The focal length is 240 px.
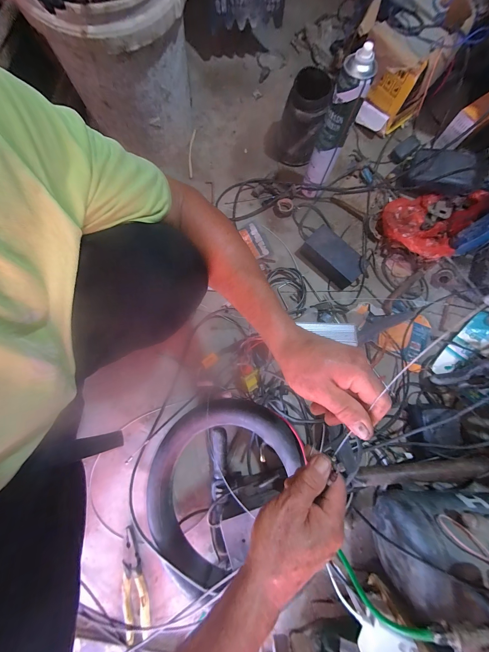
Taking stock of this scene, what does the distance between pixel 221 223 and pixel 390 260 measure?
0.59 meters

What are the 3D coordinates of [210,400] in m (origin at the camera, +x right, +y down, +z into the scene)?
(-0.076, 0.165, 0.528)

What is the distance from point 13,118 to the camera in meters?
0.15

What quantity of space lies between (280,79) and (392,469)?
3.975ft

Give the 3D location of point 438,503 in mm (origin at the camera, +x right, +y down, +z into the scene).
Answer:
(363, 333, 452)

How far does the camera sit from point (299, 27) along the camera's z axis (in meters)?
0.88

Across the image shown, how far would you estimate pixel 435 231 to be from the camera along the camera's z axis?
672 millimetres

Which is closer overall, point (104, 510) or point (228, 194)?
point (104, 510)

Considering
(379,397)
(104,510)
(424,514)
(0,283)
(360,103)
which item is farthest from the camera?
(104,510)

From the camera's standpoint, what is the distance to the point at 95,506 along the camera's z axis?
55.0 cm

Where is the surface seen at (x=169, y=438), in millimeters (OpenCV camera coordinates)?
(-166, 247, 525)

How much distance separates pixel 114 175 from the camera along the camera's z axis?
200 mm

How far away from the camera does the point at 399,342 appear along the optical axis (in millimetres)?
632

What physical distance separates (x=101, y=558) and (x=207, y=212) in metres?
0.73

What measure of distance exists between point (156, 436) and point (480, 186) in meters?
1.09

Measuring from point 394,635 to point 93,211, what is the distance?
2.218 feet

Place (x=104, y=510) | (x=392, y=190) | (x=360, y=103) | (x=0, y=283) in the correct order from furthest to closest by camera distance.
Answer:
(x=392, y=190)
(x=104, y=510)
(x=360, y=103)
(x=0, y=283)

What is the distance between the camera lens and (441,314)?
654 mm

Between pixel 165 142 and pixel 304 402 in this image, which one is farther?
pixel 165 142

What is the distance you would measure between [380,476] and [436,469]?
0.391 feet

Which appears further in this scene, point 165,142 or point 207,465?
point 165,142

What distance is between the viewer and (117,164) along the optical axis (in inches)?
8.01

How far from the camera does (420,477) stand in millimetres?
506
